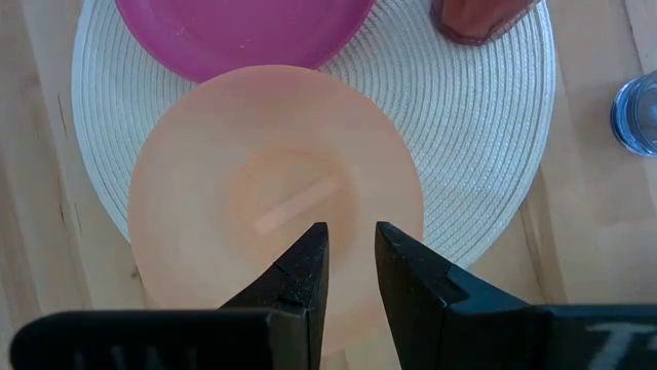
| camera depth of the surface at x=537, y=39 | 24.9cm |
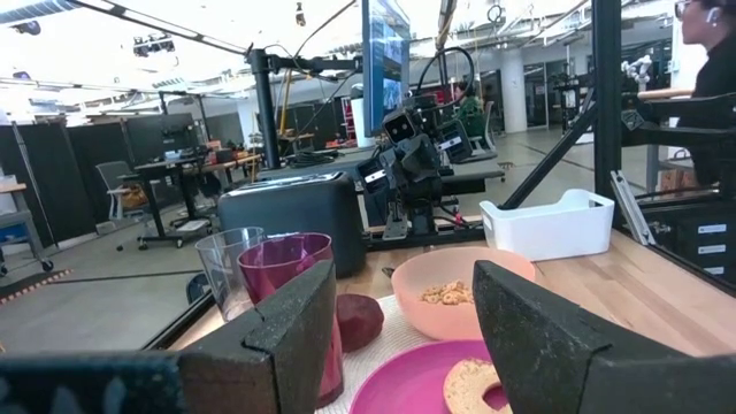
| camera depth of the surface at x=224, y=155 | 482.7cm |
